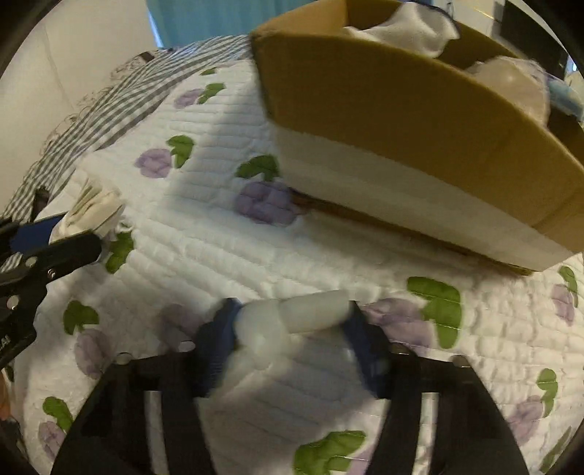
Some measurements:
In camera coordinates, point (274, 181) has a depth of 156 mm.
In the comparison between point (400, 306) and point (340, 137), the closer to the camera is point (340, 137).
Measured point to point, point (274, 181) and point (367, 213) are 72 mm apart.
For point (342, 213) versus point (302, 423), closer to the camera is point (302, 423).
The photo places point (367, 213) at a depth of 115 mm.
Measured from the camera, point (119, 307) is 126 mm away.
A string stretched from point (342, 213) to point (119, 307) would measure 170 mm.
